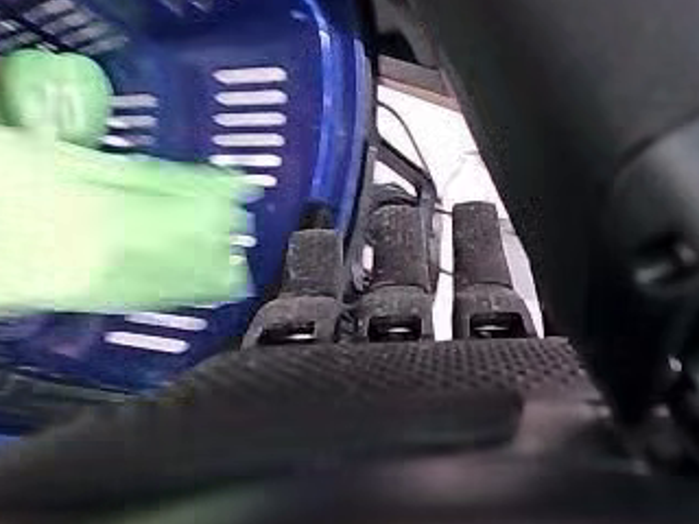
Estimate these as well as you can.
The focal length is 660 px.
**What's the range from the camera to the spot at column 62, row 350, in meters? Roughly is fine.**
Maybe 0.44 metres.

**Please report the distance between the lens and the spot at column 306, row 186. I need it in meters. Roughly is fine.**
0.43 metres from the camera.

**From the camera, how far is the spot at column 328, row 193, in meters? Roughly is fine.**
Its depth is about 0.42 metres.

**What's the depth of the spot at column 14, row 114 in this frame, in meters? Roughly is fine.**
About 0.46 metres.

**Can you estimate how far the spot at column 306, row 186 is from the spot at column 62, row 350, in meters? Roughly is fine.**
0.17 metres or so.

